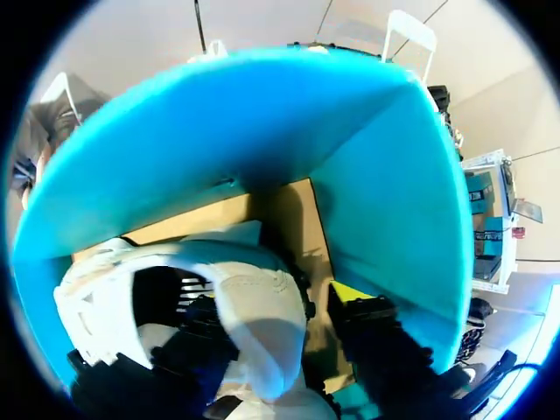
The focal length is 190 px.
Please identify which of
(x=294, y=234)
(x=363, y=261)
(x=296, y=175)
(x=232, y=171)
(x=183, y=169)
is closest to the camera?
(x=183, y=169)

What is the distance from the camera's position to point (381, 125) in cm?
6.3

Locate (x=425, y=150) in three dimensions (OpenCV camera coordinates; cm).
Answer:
(4.5, -2.2, 4.8)

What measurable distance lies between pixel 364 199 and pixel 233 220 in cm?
11.2

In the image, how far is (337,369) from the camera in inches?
6.74

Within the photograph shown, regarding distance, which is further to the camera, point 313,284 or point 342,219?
point 313,284

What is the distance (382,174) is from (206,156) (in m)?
0.075

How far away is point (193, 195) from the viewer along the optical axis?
10.8 cm

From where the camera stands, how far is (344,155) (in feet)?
0.329

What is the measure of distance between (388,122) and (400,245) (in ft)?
0.178

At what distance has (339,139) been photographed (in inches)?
3.43

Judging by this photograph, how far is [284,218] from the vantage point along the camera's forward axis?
0.167m

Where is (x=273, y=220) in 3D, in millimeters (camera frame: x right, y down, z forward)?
(-17, 5, 164)

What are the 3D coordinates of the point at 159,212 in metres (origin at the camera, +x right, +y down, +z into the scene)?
(-0.101, -0.002, 0.113)

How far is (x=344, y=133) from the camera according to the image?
79 mm

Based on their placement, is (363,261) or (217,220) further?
(217,220)

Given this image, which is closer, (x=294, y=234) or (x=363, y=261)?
(x=363, y=261)

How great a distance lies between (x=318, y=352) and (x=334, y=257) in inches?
4.65

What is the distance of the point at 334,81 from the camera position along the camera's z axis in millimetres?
40

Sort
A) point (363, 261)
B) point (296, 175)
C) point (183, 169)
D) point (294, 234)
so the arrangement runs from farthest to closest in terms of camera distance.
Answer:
point (294, 234) > point (296, 175) > point (363, 261) > point (183, 169)

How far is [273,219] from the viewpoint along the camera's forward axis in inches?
6.48

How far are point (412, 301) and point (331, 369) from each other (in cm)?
18.3

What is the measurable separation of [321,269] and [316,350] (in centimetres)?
10.1
